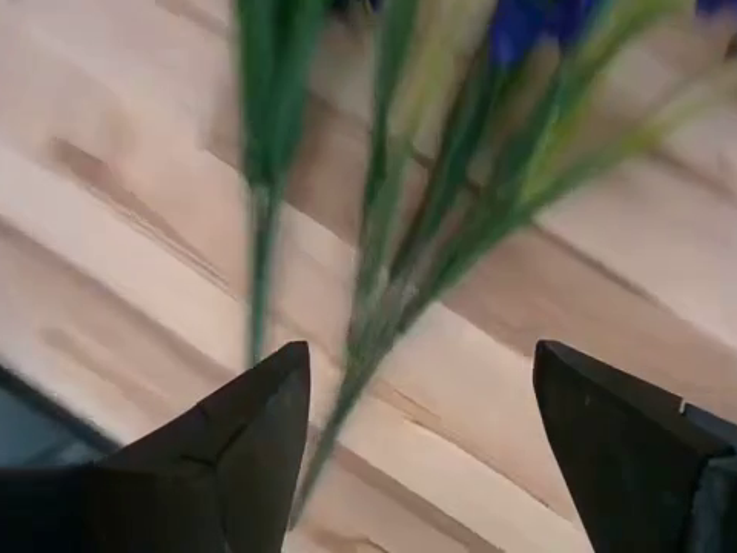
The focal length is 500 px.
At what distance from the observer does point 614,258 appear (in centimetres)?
15.7

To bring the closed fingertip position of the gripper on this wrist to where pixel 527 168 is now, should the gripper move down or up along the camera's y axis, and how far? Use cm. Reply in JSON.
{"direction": "up", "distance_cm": 5.3}

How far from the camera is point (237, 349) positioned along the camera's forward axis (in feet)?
0.741

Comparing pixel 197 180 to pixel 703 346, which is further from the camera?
pixel 197 180

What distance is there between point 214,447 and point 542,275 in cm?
13.3

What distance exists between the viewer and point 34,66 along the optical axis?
200 mm

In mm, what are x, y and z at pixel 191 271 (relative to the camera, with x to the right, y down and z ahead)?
(-76, -2, 217)

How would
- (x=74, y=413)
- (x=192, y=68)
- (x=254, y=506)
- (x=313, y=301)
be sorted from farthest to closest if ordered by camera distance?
(x=74, y=413) > (x=313, y=301) > (x=192, y=68) > (x=254, y=506)

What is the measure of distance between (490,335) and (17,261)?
0.232 m

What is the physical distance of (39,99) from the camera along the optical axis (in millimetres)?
206

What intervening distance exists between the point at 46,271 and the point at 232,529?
9.19 inches

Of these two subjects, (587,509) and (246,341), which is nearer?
(587,509)

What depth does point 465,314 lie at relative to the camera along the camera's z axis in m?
0.182

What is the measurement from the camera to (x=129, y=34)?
0.594 ft

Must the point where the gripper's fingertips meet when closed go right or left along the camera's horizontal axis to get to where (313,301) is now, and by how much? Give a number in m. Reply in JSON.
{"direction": "left", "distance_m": 0.036}

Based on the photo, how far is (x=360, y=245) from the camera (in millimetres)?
185

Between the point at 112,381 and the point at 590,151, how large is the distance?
0.822ft

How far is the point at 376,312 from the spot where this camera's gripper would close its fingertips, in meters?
0.085

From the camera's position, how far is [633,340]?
0.165 m

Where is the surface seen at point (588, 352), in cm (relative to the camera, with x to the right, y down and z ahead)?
(7.8, 2.7, 17.2)

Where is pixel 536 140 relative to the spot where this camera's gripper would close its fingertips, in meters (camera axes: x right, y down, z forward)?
(0.037, -0.060, 0.041)

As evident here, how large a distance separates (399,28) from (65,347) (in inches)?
9.22

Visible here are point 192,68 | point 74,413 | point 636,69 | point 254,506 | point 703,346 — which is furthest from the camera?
point 74,413

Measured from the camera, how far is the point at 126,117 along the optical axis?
0.196m

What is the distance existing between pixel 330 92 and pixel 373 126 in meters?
0.018

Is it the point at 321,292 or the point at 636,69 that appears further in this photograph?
the point at 321,292

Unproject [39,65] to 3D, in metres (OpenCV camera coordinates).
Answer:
(-0.130, -0.083, 0.199)
